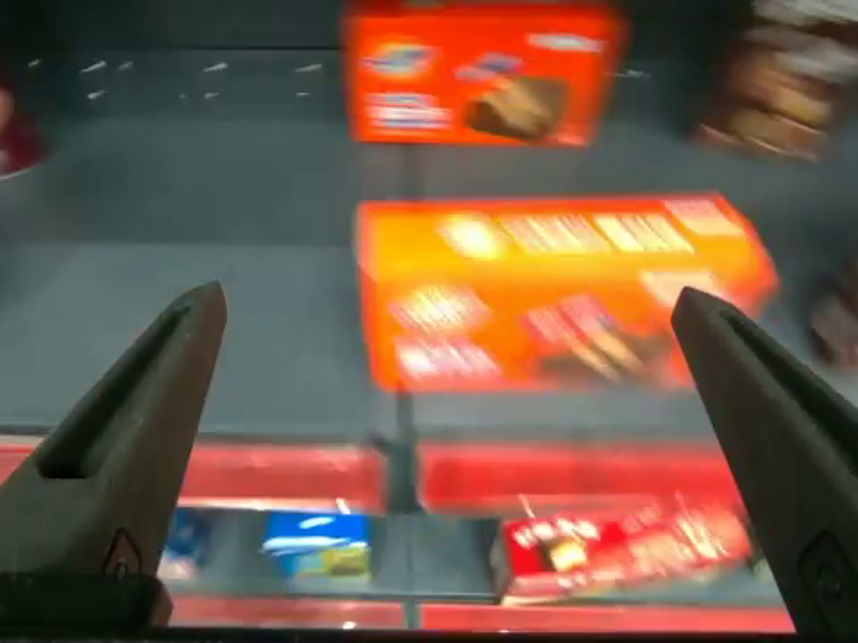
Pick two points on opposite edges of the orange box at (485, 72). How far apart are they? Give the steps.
Physical span ≈ 20.2 cm
Edges: (349, 72), (614, 72)
Apparent span = 614 - 349 = 265 px
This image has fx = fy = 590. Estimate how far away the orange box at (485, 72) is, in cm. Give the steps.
Depth = focal length · physical span / apparent span = 590 · 20.2 / 265 = 45.0 cm
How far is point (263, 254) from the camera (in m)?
0.400
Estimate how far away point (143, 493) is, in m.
0.083
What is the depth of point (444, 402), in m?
0.331
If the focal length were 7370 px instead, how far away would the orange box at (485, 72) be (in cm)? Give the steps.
Depth = focal length · physical span / apparent span = 7370 · 20.2 / 265 = 561.8 cm
